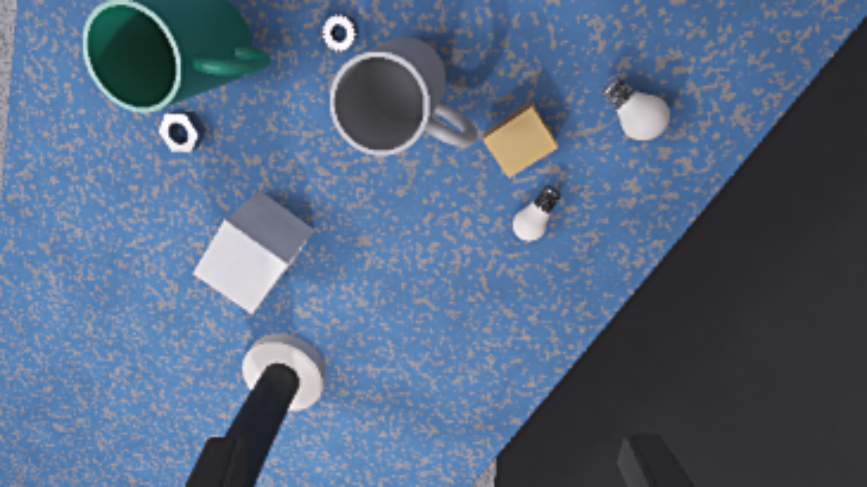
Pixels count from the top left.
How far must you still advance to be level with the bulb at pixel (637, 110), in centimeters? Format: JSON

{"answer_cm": 29.8}

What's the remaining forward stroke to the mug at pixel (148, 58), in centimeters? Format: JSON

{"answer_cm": 35.4}

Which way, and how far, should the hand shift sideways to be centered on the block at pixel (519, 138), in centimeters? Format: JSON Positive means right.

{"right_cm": 8.9}

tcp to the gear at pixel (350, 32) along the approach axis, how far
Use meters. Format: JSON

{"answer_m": 0.359}

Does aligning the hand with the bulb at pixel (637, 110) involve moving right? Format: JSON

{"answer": true}

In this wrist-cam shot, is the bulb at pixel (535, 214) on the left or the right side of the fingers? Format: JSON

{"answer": "right"}

